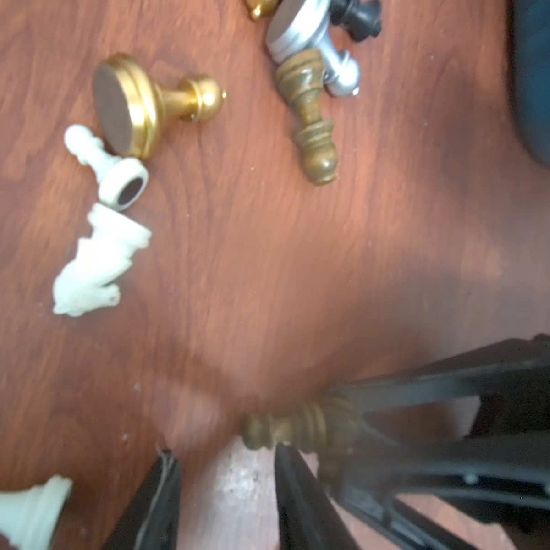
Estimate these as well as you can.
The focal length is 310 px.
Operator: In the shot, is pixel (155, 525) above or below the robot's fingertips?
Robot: below
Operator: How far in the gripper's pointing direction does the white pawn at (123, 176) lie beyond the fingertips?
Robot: 2.6 centimetres
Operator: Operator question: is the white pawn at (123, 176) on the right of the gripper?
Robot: no
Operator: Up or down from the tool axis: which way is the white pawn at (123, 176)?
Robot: up
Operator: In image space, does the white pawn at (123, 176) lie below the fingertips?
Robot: no
